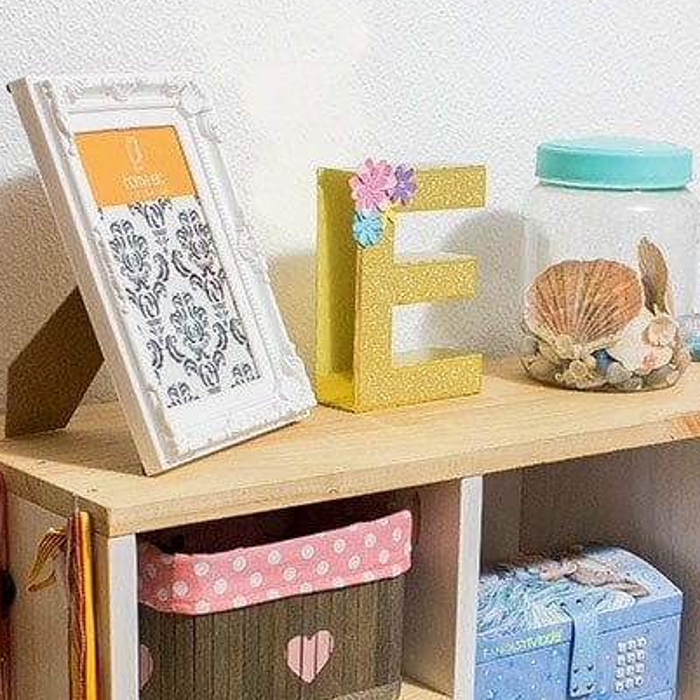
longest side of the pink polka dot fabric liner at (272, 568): 17cm.
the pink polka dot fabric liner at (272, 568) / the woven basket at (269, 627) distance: 4cm.
